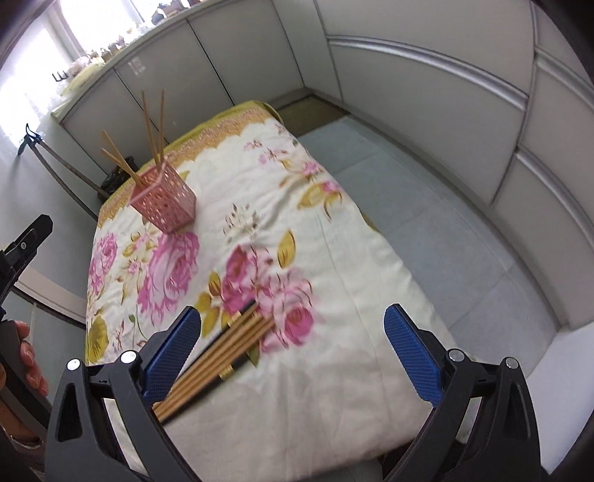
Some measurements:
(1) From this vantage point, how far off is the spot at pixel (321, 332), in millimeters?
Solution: 208
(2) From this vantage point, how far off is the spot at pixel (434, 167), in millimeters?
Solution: 596
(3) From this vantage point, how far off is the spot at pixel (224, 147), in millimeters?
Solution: 455
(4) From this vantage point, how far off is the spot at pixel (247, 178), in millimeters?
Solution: 370
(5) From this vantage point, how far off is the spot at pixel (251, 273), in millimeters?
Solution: 270
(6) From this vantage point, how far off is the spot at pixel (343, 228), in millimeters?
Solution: 259
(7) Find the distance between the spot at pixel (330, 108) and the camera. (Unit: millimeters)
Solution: 1006
